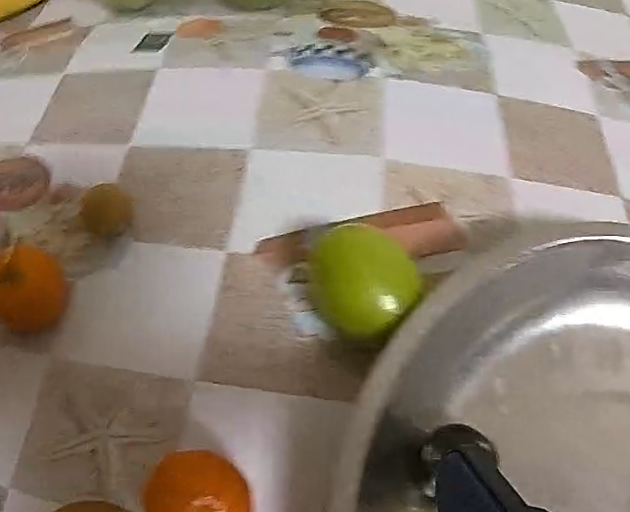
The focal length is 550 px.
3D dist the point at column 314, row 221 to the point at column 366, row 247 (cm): 5
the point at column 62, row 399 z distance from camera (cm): 20
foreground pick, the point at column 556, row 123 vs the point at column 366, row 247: point at column 366, row 247
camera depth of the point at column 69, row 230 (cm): 25
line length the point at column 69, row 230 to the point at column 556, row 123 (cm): 27
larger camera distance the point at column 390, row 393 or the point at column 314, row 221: point at column 314, row 221
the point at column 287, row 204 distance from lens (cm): 26
